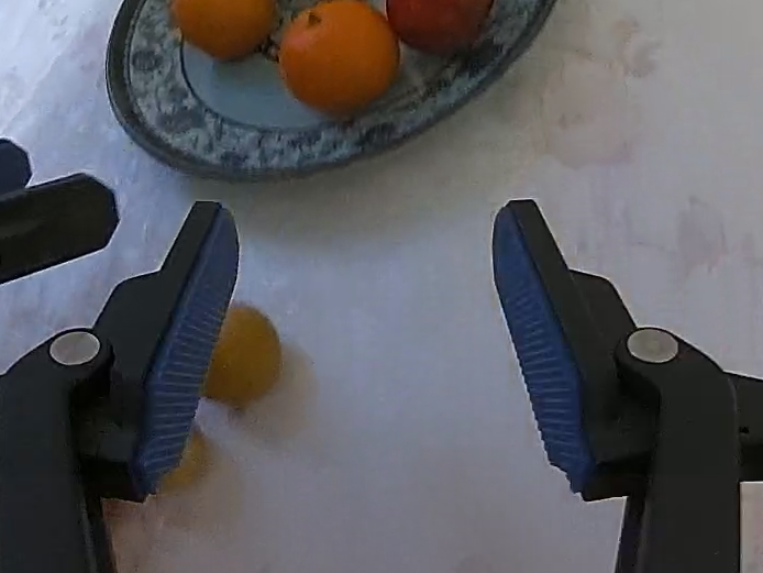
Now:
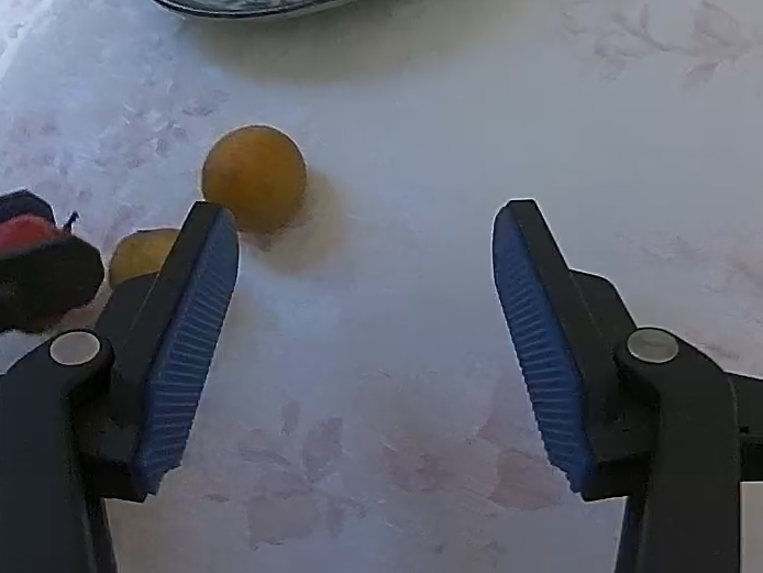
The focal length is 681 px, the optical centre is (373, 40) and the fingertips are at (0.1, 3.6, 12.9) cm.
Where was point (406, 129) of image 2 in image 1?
[383, 310]
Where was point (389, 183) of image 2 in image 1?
[365, 365]
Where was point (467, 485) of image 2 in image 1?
out of view
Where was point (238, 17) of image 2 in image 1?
[214, 172]
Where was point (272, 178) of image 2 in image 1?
[247, 352]
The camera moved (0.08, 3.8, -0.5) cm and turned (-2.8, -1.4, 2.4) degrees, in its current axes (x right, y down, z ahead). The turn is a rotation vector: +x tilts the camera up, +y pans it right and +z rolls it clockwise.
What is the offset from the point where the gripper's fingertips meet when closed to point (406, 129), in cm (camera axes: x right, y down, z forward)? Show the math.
Match in image 1: (383, 310)
Lens distortion: too large to triangulate
Depth by eye ~ 17.2 cm
Right of the camera = (x - centre x) * depth / focal length = (406 - 373) * 17.2 / 681 = 0.8 cm
Down from the camera = (y - centre y) * depth / focal length = (129 - 40) * 17.2 / 681 = 2.2 cm
Offset = (right, down, depth) - fingertips = (0.8, 2.2, 17.2) - (0.1, 3.6, 12.9) = (0.7, -1.4, 4.3) cm
Would closing now pinch that exact spot? no
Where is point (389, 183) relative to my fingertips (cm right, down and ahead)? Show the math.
Match in image 1: (365, 365)
Lens distortion: too large to triangulate
Depth by eye ~ 16.4 cm
Right of the camera = (x - centre x) * depth / focal length = (389 - 373) * 16.4 / 681 = 0.4 cm
Down from the camera = (y - centre y) * depth / focal length = (183 - 40) * 16.4 / 681 = 3.4 cm
Offset = (right, down, depth) - fingertips = (0.4, 3.4, 16.4) - (0.1, 3.6, 12.9) = (0.3, -0.2, 3.5) cm
Would closing now pinch that exact spot? no
